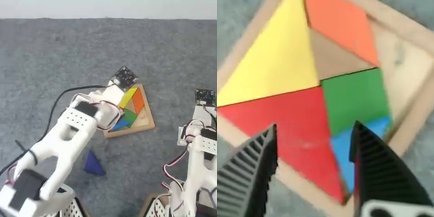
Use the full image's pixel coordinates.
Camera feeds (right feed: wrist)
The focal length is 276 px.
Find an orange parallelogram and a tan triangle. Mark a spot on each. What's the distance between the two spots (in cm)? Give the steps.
Orange parallelogram: pixel (336, 17), depth ≈ 16.2 cm
Tan triangle: pixel (330, 59), depth ≈ 15.9 cm
Offset across the image ≈ 2.5 cm
Depth offset = 16.2 - 15.9 = 0.3 cm
Straight-line distance = sqrt(offset across the image^2 + depth offset^2) = sqrt(2.5^2 + 0.3^2) = 2.5 cm
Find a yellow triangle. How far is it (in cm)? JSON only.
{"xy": [276, 56], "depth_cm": 16.1}
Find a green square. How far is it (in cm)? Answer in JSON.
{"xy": [355, 98], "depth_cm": 15.7}
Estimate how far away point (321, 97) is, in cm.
15.7
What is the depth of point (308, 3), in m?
0.163
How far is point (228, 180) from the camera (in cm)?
8.8
